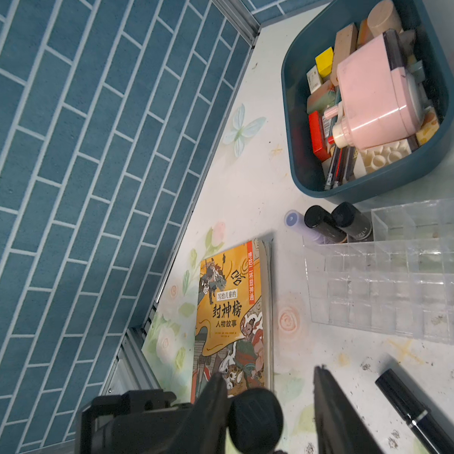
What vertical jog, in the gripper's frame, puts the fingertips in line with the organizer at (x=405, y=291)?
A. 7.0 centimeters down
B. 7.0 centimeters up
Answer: A.
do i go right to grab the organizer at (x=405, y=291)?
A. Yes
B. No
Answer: A.
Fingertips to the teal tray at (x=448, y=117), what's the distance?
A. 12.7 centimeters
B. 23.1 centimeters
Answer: B.
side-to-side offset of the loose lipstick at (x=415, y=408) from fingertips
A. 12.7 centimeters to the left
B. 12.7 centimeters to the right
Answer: B.
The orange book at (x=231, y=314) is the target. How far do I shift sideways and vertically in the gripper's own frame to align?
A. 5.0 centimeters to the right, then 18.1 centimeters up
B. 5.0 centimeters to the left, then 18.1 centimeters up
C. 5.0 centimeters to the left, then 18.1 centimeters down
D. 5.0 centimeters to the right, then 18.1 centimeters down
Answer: C.
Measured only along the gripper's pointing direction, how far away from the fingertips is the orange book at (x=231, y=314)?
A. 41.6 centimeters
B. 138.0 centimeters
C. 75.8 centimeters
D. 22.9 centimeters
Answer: D.
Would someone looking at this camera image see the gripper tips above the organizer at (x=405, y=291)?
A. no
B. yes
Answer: A.
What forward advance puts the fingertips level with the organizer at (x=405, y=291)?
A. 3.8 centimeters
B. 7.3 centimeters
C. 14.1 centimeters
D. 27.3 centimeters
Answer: C.
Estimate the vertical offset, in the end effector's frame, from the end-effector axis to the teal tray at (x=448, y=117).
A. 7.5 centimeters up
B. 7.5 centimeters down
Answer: A.
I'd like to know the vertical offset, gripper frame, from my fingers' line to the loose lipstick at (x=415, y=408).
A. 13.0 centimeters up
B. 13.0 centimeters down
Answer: B.
